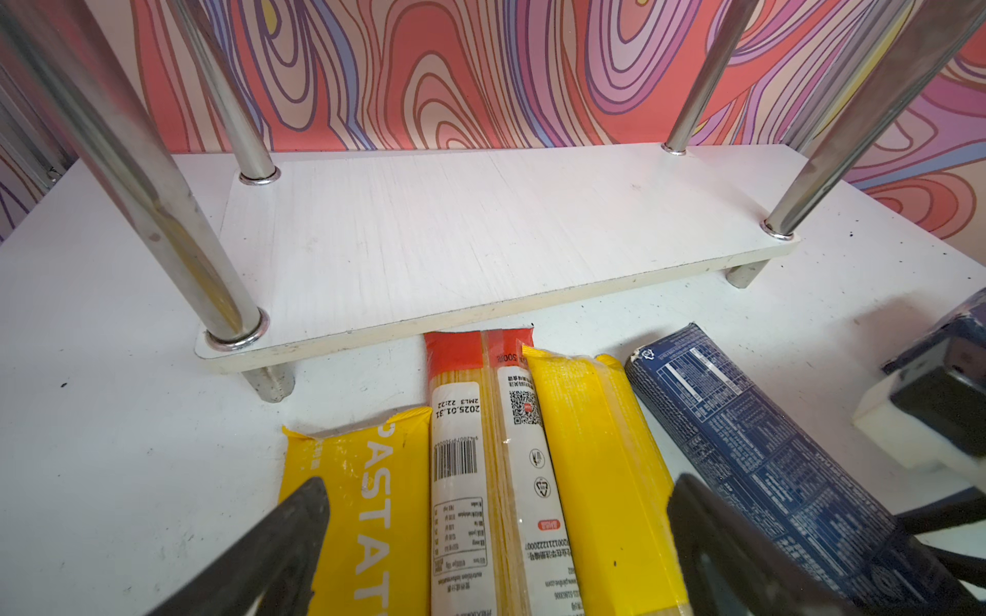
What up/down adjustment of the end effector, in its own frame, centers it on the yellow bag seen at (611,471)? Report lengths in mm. 92 millimeters down
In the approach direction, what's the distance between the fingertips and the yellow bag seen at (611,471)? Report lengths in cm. 8.2 centimeters
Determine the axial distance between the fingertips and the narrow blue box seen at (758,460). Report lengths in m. 0.088 meters
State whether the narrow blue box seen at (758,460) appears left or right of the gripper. right
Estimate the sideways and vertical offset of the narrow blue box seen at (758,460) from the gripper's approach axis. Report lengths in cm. 16.6 centimeters to the right, 9.3 centimeters down
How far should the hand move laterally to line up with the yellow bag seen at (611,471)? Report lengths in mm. 71 millimeters to the right
